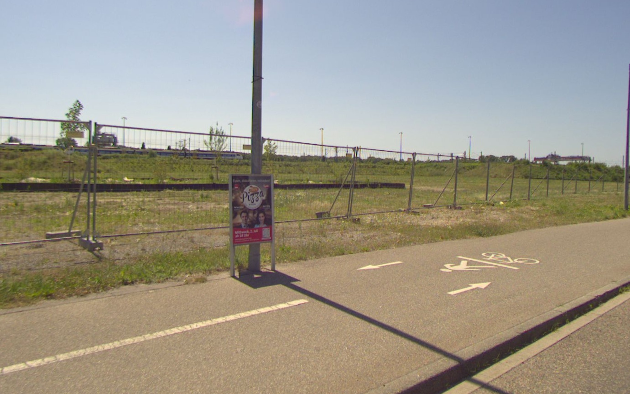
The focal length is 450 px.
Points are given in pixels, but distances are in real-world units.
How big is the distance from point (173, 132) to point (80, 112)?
91.8 ft

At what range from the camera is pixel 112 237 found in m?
8.28

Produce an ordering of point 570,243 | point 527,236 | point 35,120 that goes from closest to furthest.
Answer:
point 35,120, point 570,243, point 527,236

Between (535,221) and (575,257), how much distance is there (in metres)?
6.25

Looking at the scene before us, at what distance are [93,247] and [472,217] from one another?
12.1 metres

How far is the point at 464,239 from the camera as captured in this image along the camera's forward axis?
9754 mm

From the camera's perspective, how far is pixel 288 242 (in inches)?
325

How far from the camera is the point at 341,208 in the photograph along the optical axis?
17.2m

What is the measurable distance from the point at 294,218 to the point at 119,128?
657cm

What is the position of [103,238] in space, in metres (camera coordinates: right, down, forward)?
(-3.56, 0.66, 7.49)

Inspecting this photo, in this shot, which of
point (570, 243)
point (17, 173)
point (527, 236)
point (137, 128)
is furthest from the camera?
point (17, 173)

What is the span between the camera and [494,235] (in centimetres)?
1045

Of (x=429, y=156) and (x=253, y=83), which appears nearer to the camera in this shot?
(x=253, y=83)

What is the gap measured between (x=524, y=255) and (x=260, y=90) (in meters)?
5.33

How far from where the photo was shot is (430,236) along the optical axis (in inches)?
383

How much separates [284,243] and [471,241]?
3959 millimetres

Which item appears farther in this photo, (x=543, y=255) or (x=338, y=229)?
(x=338, y=229)

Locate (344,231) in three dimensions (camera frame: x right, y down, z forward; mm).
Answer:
(681, 761, 10623)

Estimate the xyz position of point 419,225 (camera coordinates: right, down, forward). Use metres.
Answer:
(2.63, 0.68, 11.64)

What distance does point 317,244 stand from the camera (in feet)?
26.7

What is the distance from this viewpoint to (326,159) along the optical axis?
11451mm

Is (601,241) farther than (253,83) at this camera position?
Yes

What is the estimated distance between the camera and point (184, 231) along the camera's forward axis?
9490mm
